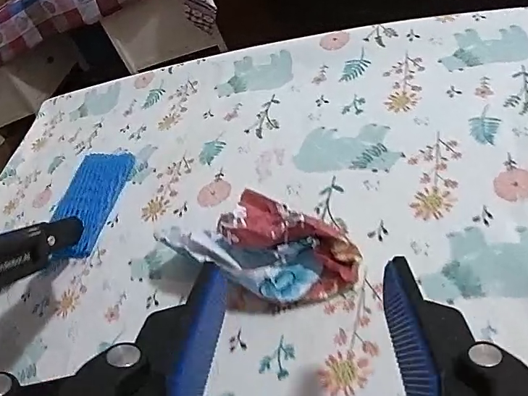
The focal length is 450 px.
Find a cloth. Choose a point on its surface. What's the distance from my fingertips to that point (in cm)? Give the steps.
Where the fingertips would meet: pixel (307, 279), depth: about 12.9 cm
Cloth: pixel (287, 255), depth: about 19.5 cm
Forward = object depth - fingertip depth = 19.5 - 12.9 = 6.6 cm
Right of the fingertips: about -0.8 cm
Down from the fingertips: about 0.7 cm
Straight-line distance = sqrt(forward^2 + right^2 + down^2) = sqrt(6.6^2 + (-0.8)^2 + 0.7^2) = 6.7 cm
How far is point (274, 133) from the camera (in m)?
0.29
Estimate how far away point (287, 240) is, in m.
0.19
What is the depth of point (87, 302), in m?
0.23
